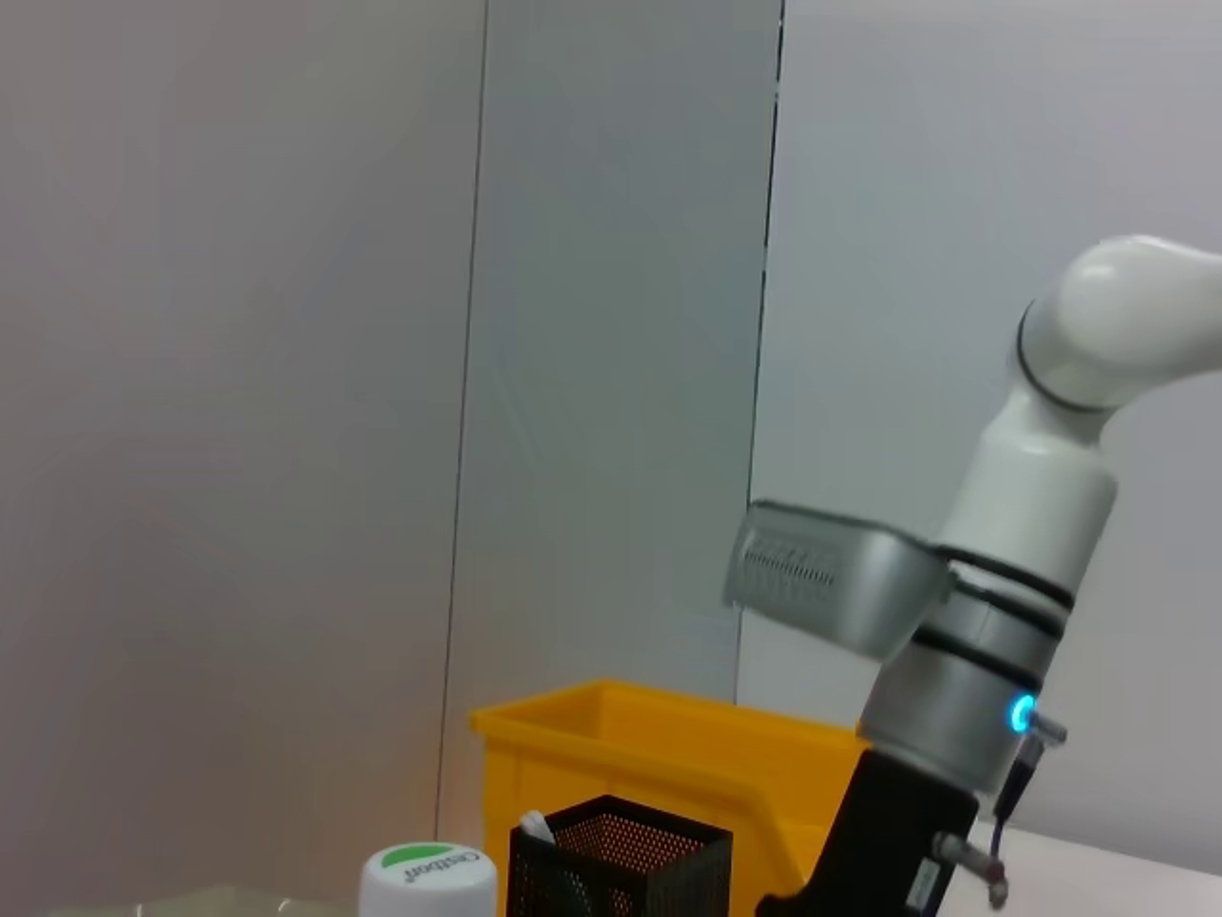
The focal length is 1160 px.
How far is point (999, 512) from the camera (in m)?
0.450
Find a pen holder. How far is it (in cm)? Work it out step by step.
Position in the image: (621, 870)
Opposite edges: (508, 856), (732, 856)
Apparent size = 732 - 508 = 224 px
Real size ≈ 9.9 cm
Distance = focal length · real size / apparent size = 1160 · 9.9 / 224 = 51.3 cm
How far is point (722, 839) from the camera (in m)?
0.514
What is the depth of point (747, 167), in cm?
101.2
